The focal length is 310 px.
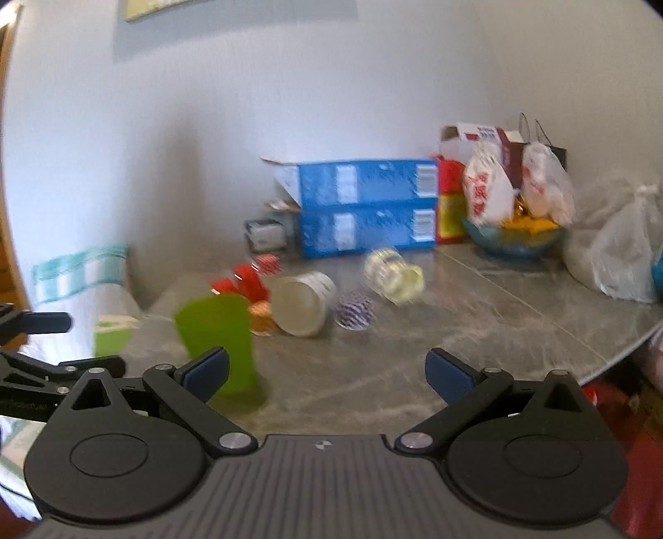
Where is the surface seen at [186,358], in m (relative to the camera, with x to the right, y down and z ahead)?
(-0.169, 0.100, 0.338)

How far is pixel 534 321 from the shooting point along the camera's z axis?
336 millimetres

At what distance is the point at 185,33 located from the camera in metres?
0.66

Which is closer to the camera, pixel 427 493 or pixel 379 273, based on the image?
pixel 427 493

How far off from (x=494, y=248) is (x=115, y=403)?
632mm

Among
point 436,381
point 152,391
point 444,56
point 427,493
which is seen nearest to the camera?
point 427,493

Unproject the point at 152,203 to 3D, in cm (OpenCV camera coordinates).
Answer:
(-53.3, -22.1, 82.3)

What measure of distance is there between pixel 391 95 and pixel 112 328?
0.98 meters

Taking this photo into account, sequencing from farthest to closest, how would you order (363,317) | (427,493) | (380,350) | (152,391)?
(363,317) > (380,350) > (152,391) > (427,493)

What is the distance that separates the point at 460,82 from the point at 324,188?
0.69m

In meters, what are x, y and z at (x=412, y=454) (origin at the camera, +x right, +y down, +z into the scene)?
(0.017, 0.036, 0.053)

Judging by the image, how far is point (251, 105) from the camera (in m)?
0.78

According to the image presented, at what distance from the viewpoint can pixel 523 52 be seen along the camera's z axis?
2.445 feet

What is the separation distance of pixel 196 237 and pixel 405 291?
27.34 inches

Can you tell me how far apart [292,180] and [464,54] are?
2.660 ft

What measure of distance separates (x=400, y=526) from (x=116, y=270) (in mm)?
972

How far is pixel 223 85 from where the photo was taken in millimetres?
747

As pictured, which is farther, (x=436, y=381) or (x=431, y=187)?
(x=431, y=187)

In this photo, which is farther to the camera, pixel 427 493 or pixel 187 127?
pixel 187 127

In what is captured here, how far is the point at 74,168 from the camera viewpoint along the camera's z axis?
0.73 m

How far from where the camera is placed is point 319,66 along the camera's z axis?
0.77m

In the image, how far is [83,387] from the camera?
0.06 m

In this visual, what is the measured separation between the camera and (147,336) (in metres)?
0.39
